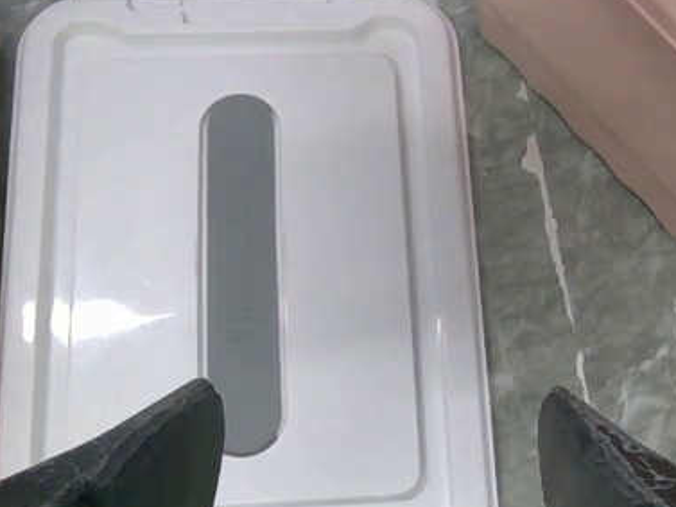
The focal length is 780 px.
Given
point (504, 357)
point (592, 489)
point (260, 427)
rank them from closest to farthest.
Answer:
point (592, 489) → point (260, 427) → point (504, 357)

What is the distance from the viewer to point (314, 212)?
1.199 ft

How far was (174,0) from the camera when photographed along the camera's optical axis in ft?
1.324

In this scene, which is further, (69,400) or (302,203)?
(302,203)

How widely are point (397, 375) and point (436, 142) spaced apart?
0.115m

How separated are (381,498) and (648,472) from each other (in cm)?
24.4

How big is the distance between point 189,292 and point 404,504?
0.134 m

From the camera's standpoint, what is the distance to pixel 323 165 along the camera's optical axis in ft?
1.224

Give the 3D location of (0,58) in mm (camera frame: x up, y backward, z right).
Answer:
(97, -409, -167)

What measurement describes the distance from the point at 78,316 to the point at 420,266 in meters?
0.155

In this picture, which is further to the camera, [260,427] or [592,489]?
[260,427]

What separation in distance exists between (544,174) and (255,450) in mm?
194

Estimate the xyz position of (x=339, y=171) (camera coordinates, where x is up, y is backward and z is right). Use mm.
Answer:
(39, -372, 2)

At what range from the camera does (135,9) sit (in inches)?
15.84

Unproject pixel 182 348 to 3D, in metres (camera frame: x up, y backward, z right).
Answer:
(-0.042, -0.346, -0.068)

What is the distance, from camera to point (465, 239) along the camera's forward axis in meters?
0.362

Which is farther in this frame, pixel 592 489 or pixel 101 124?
pixel 101 124

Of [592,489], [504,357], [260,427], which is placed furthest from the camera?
[504,357]

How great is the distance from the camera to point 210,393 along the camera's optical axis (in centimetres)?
14.3

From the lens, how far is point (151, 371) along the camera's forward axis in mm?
344

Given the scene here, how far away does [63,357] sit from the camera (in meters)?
0.347

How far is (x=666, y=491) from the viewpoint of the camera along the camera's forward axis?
0.088 m

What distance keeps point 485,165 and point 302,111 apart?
0.308 ft
